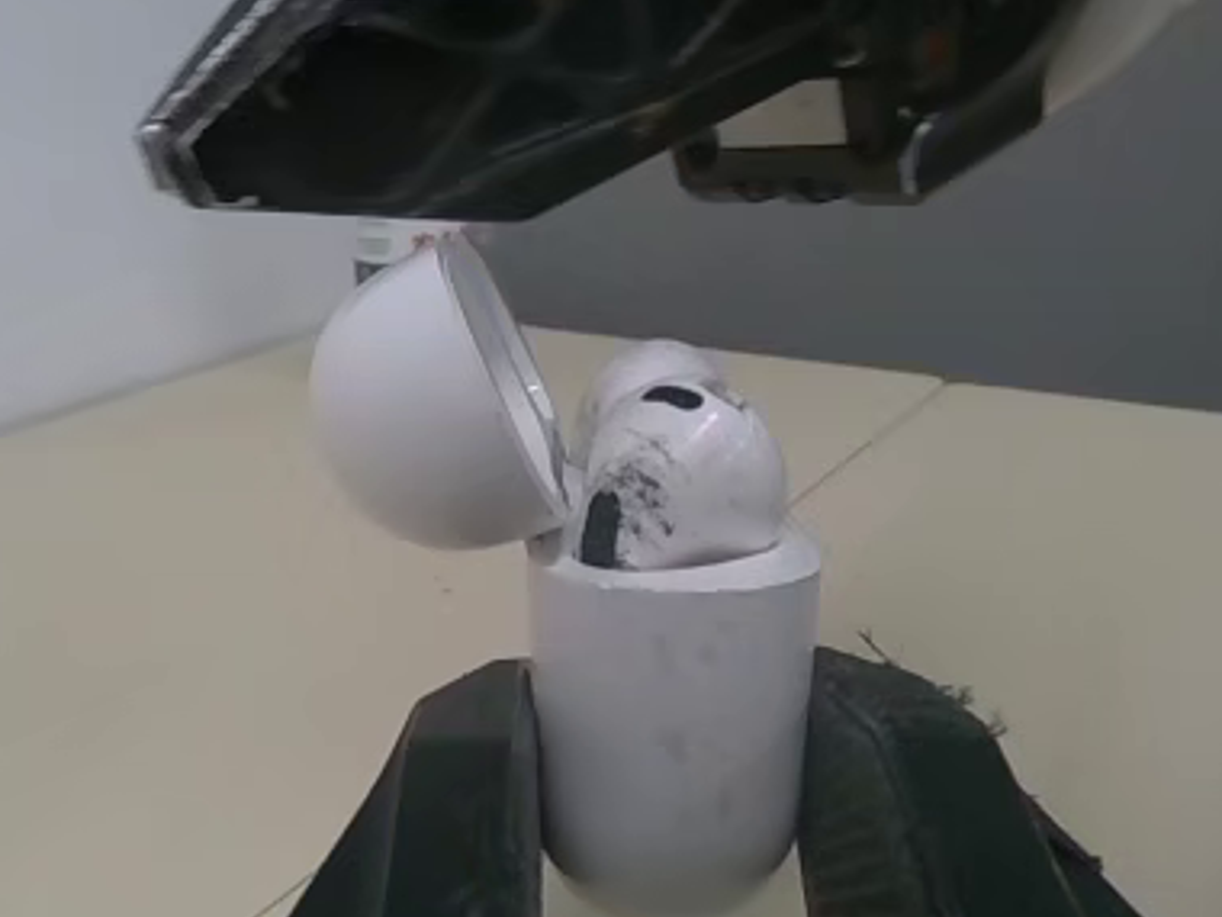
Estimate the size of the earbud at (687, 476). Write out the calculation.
True size ≈ 1.3 cm
Endpoints: (586, 476), (786, 476)
Size in the image = 786 - 586 = 200 px
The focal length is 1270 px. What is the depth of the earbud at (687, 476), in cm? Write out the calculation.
Depth = focal length * true size / size in the image = 1270 * 1.3 / 200 = 8.3 cm
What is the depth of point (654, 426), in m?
0.09
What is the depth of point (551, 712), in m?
0.09
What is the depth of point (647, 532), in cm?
8.3
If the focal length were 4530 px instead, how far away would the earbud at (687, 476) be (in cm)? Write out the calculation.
Depth = focal length * true size / size in the image = 4530 * 1.3 / 200 = 29.4 cm
